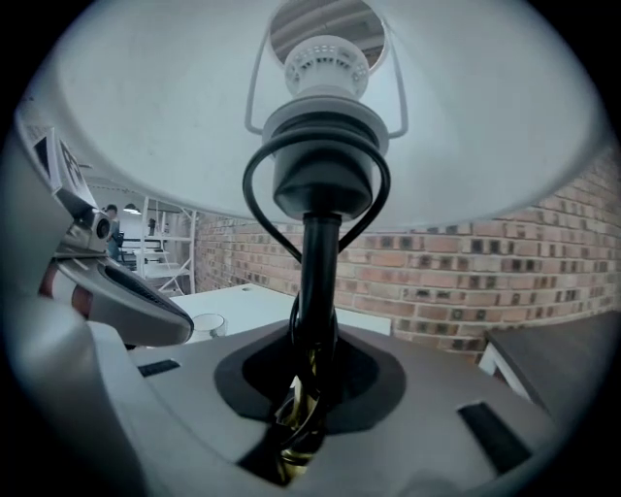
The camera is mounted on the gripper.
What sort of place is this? It looks like an indoor room with a brick wall and tables.
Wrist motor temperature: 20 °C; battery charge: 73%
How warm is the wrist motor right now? The wrist motor is at 20 °C.
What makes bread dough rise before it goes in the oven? Gas produced by yeast
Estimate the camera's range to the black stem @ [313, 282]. 7.5 centimeters
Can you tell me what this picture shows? It shows a close, wide-angle view of a lamp with a pale shade and a dark stand, with a room visible behind it.
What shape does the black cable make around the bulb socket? A rounded loop
